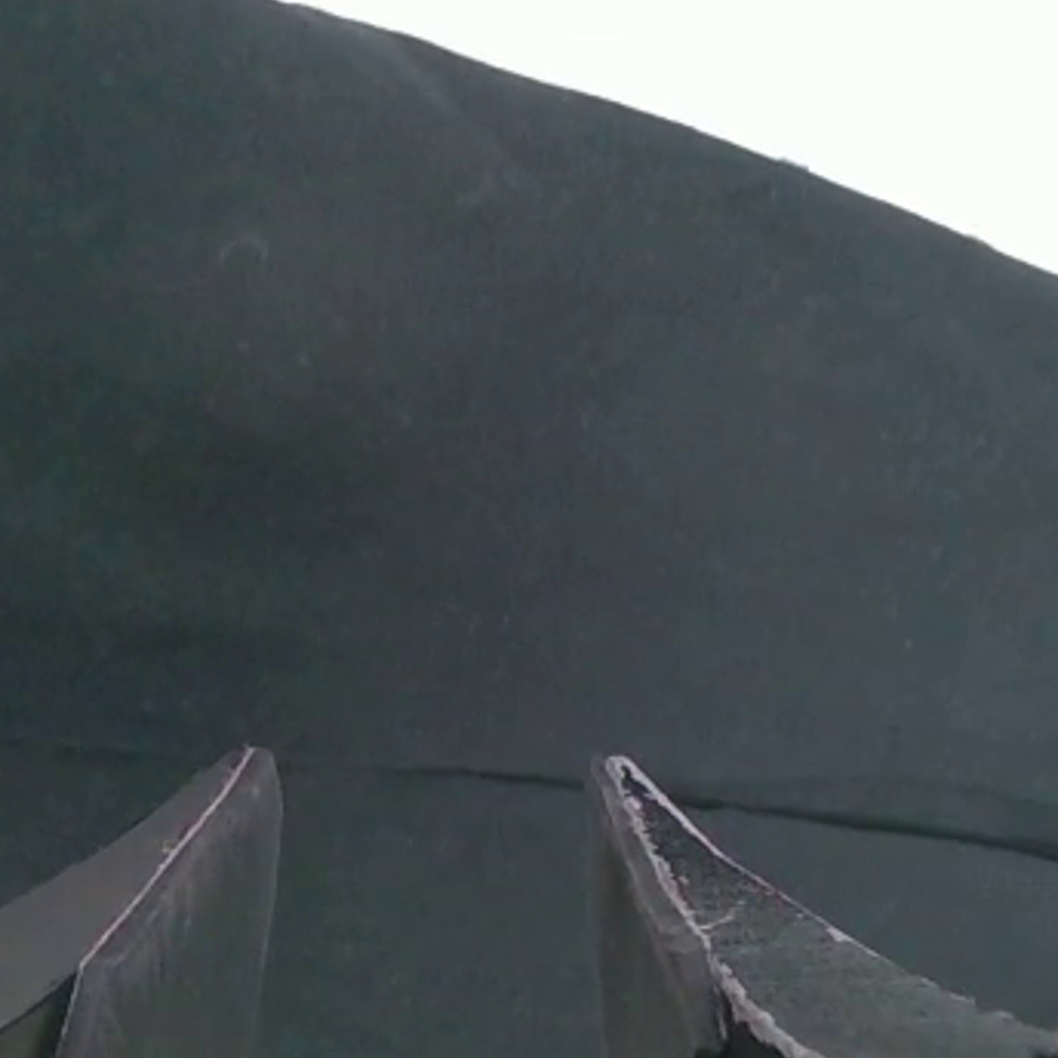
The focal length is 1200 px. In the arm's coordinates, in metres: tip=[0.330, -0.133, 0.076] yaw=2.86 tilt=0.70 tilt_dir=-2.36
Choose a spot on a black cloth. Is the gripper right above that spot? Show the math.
Black cloth: at (66, 367)
Spot straight below the gripper: (296, 634)
Offset right in the picture ≈ -0.035 m
Offset up in the picture ≈ 0.046 m
Picture right, in the arm's axes = (cos(yaw), sin(yaw)) = (cos(2.86), sin(2.86)) = (-0.961, 0.278)
Picture up, in the arm's axes = (-sin(yaw), cos(yaw)) = (-0.278, -0.961)
Move = offset right · picture right + offset up · picture up = -0.035 · (-0.961, 0.278) + 0.046 · (-0.278, -0.961) = (0.021, -0.054) m
Goal = tip + move = (0.330, -0.133) + (0.021, -0.054) = (0.351, -0.187) m
Length of the move = √(0.021² + (-0.054)²) = 0.058 m
Lined up (within 0.02 m)? 0.058 ≥ 0.02, so no
